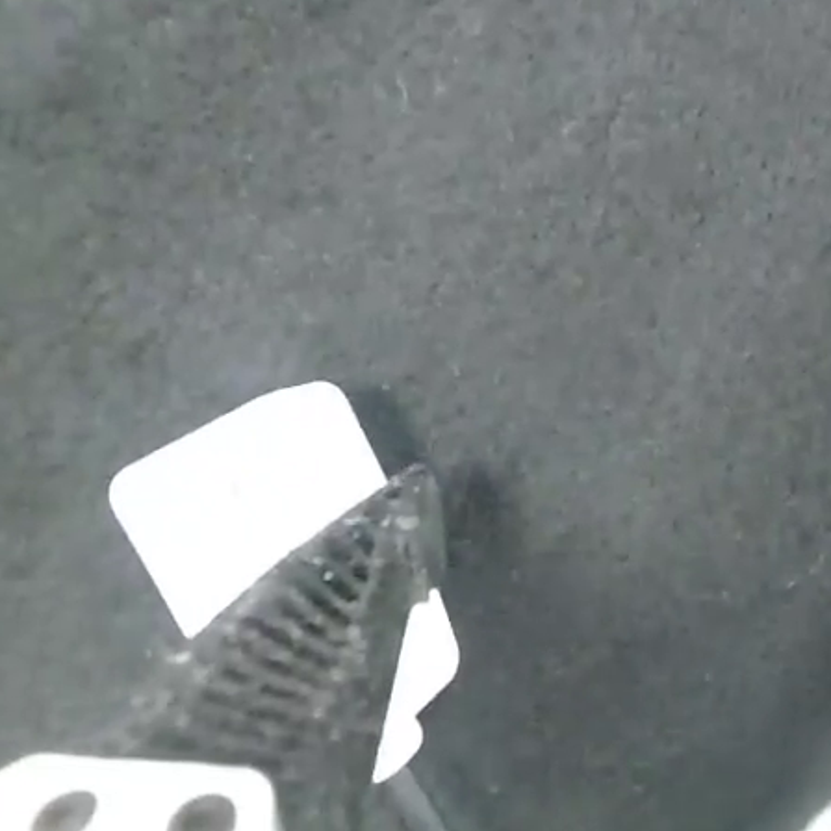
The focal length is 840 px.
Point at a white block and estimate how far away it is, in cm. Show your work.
Position in the image: (245, 496)
Edges: (142, 561), (364, 433)
Size in pixels = sqrt((364 - 142)^2 + (561 - 433)^2) = 256 px
Actual size: about 3.7 cm
Depth = focal length * actual size / size in pixels = 840 * 3.7 / 256 = 12.1 cm
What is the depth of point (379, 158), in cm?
12.7
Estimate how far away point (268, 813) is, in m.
0.072
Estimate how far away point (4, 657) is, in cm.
12.5
